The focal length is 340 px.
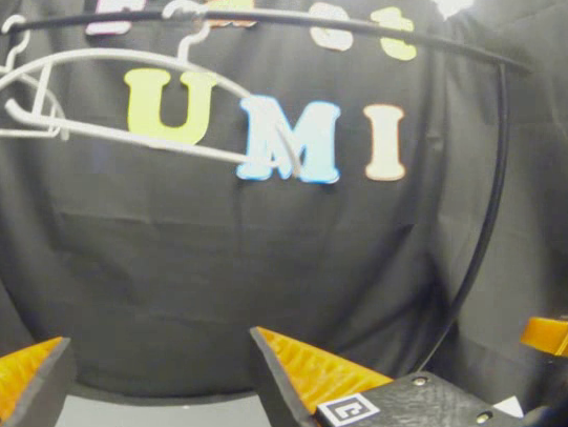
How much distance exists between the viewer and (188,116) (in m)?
1.066

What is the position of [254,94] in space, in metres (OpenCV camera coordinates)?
(-0.081, -0.455, 1.081)

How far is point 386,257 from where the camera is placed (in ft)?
3.784

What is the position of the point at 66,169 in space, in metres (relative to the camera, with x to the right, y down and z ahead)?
(-0.705, -0.155, 0.920)

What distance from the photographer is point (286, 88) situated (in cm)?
109.1

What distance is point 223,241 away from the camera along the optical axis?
42.55 inches

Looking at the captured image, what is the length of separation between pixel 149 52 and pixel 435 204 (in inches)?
46.68

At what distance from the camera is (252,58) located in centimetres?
106.6

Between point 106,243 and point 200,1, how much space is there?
1.095 metres

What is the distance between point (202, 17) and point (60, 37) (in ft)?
3.468

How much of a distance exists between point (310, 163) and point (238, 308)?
599 millimetres

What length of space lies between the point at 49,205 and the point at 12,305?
51.2cm

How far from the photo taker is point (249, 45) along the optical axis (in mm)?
1054

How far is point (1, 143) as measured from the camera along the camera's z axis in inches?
31.60

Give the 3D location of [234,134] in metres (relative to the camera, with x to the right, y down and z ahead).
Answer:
(-0.160, -0.303, 1.100)

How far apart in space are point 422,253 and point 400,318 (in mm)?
298

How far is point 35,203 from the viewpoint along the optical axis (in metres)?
0.901

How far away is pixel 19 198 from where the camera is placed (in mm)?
863
